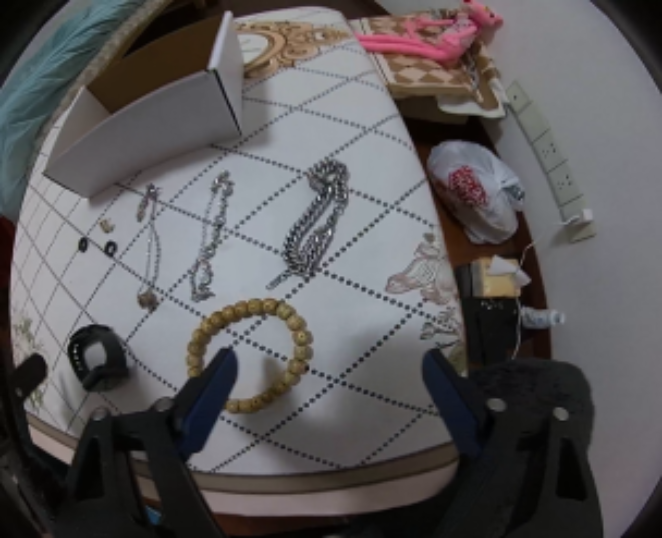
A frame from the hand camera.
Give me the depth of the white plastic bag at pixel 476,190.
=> About 45.8 cm from the camera.
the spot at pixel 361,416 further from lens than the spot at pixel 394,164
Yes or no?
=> No.
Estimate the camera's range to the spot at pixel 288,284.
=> Approximately 15.3 cm.
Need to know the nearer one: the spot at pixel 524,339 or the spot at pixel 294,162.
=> The spot at pixel 294,162 is the nearer one.
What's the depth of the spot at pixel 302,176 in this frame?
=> Roughly 16.3 cm.
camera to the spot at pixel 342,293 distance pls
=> Maybe 15.3 cm.
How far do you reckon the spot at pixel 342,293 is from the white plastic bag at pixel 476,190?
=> Best guess: 47.9 cm.
